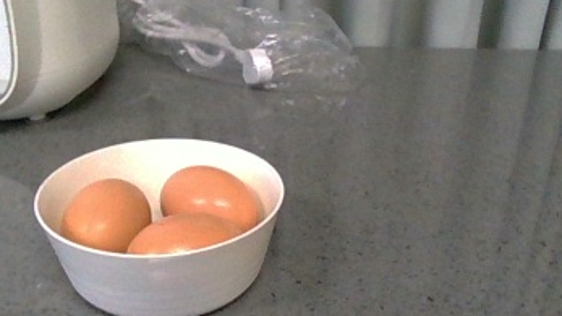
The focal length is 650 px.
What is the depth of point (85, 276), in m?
0.284
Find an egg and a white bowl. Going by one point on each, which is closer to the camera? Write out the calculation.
Egg: pixel (198, 188), depth ≈ 32.8 cm
White bowl: pixel (154, 289), depth ≈ 27.7 cm
Compare the depths: 27.7 < 32.8
Closer to the camera: white bowl
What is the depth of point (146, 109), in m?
0.538
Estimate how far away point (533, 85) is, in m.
0.601
